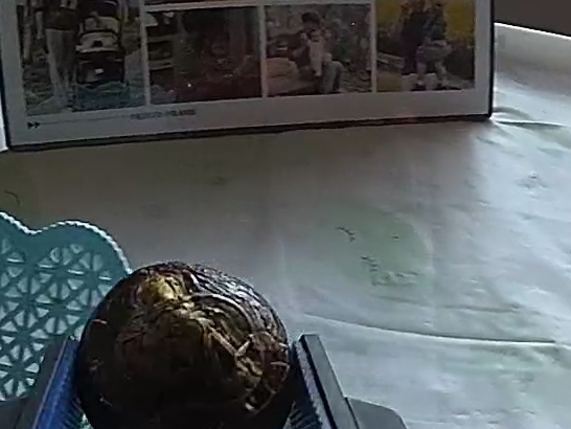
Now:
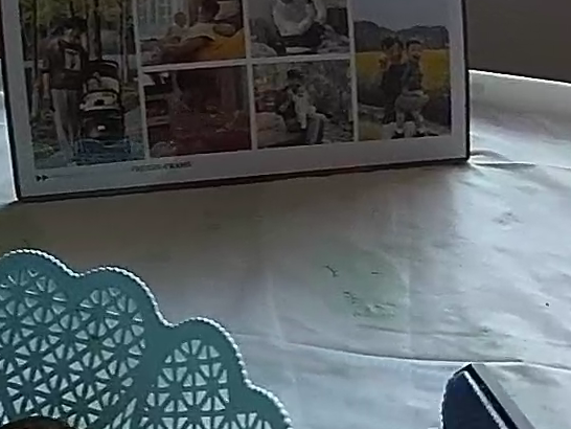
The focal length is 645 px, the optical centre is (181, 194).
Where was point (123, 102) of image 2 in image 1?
[124, 43]
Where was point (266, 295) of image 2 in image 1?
[276, 259]
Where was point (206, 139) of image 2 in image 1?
[213, 85]
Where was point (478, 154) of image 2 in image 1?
[501, 111]
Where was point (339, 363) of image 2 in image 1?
[357, 339]
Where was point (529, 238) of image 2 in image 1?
[557, 204]
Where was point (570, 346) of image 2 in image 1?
out of view
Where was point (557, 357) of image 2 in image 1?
out of view
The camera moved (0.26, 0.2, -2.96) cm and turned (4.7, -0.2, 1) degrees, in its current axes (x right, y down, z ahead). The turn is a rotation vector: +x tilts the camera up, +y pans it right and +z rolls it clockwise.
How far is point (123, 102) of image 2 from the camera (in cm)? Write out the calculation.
Same point in image 1: (124, 43)
Lens distortion: small
With the camera's turn undone = (124, 43) rotated by (-4.7, 0.2, -1) degrees = (125, 99)
Parallax in y = 99 - 102 = -3 px, too small to triangulate
Depth by eye ≈ 37.8 cm
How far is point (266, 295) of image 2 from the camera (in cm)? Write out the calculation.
Same point in image 1: (276, 259)
Lens distortion: small
With the camera's turn undone = (276, 259) rotated by (-4.7, 0.2, -1) degrees = (281, 311)
Parallax in y = 311 - 295 = 16 px
Pixels from centre = 311 - 194 = 117 px
Depth = (focal length × move down - pixels from centre × move ahead) / parallax = (645 × 0.2 - 117 × (-2.96)) / 16 = (129 - (-346.32)) / 16 = 475.32 / 16 = 29.7 cm
